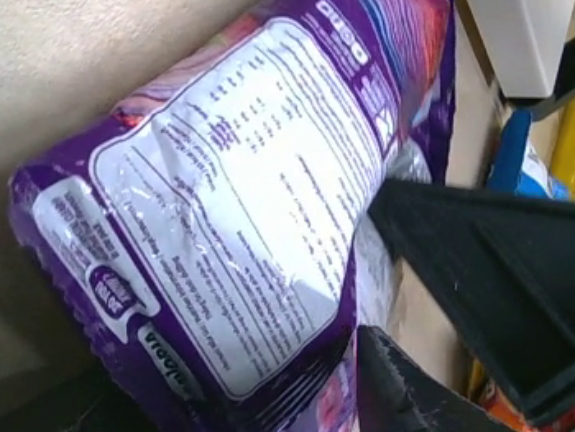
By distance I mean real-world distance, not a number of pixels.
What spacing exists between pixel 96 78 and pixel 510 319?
0.420 ft

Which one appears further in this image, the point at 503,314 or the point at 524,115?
the point at 524,115

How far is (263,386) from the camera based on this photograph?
0.393 feet

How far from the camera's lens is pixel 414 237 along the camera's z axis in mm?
191

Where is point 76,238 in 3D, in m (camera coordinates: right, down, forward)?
(-0.032, 0.004, 0.098)

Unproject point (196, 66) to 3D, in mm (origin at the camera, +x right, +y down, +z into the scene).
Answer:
(-17, -28, 123)

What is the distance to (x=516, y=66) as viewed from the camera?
0.922ft

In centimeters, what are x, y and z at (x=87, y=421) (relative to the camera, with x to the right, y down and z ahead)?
(-2.8, 2.9, 8.9)

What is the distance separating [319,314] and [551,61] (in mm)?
214

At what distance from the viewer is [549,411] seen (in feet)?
0.546

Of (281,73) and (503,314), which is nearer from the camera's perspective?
(281,73)

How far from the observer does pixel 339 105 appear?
13.8cm

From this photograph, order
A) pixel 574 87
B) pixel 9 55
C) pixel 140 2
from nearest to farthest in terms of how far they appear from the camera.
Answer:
pixel 9 55 < pixel 140 2 < pixel 574 87

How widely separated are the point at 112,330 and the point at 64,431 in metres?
0.021

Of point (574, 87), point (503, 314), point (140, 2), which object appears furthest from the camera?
point (574, 87)

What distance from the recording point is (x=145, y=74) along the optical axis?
13.3 cm

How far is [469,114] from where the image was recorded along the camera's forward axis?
11.75 inches

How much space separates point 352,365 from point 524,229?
71 millimetres

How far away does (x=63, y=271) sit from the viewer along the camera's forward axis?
9.9 centimetres

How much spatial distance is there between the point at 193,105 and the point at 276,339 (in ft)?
0.152

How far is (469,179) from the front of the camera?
315mm

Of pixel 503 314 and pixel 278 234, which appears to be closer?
pixel 278 234

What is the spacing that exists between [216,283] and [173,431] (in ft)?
0.089
